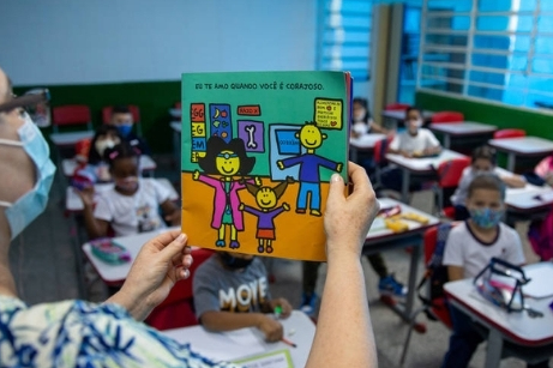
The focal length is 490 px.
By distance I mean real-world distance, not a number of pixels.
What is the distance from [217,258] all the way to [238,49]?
19.3 ft

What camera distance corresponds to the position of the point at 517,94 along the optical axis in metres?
6.54

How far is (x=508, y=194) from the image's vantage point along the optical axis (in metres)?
3.73

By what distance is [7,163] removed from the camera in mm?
642

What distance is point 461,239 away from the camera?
2538 millimetres

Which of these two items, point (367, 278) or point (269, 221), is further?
point (367, 278)

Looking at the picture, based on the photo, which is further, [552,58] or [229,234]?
[552,58]

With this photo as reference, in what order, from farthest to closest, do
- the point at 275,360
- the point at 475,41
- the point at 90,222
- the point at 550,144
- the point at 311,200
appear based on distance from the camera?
1. the point at 475,41
2. the point at 550,144
3. the point at 90,222
4. the point at 275,360
5. the point at 311,200

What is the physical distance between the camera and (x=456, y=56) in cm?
747

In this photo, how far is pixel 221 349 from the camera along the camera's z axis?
1.70 meters

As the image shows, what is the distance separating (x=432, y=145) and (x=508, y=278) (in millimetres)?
3388

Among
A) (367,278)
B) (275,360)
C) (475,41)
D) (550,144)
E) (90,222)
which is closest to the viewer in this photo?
(275,360)

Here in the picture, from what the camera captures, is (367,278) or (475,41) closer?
(367,278)

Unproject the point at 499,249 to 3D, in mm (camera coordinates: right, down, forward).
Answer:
(1173, 347, 2509)

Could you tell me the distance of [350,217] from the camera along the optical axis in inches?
32.0

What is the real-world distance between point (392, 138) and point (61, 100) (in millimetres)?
4352

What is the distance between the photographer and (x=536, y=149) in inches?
212

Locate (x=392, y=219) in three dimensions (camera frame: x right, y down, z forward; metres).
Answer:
(0.75, 0.23, 3.12)

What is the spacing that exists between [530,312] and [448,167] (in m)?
2.46

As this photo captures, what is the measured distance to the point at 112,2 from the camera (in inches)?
263

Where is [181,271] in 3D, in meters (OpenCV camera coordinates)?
(-0.18, 0.17, 0.96)

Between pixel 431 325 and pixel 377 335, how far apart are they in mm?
399

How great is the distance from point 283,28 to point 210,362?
300 inches
